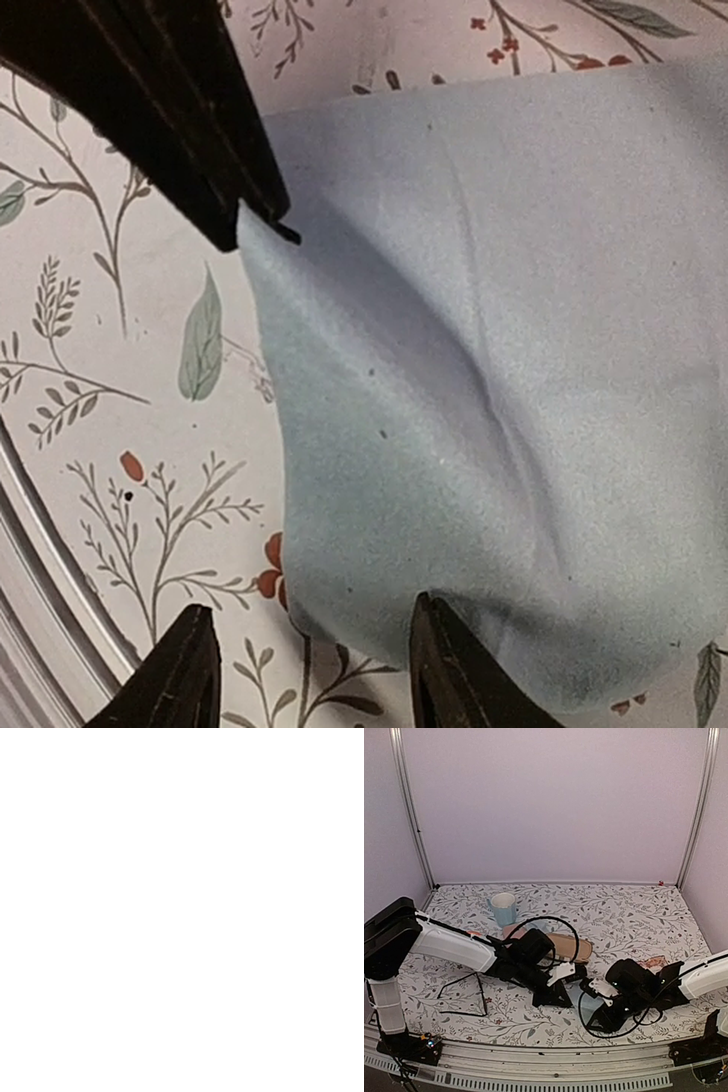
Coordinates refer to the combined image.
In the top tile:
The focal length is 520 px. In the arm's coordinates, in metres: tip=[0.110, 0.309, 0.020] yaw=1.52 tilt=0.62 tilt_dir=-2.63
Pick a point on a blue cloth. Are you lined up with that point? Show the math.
Blue cloth: at (533, 349)
Where the gripper would land if it went straight down: (333, 604)
Gap right in the image ≈ 0.042 m
Gap up in the image ≈ 0.054 m
Image right, in the arm's axes = (cos(yaw), sin(yaw)) = (cos(1.52), sin(1.52)) = (0.051, 0.999)
Image up, in the arm's axes = (-sin(yaw), cos(yaw)) = (-0.999, 0.051)
Move = gap right × image right + gap up × image up = 0.042 × (0.051, 0.999) + 0.054 × (-0.999, 0.051) = (-0.052, 0.045) m
Goal = tip + move = (0.110, 0.309) + (-0.052, 0.045) = (0.058, 0.354) m
Length of the move = √((-0.052)² + 0.045²) = 0.069 m
Lined up (within 0.02 m)? 0.069 ≥ 0.02, so no
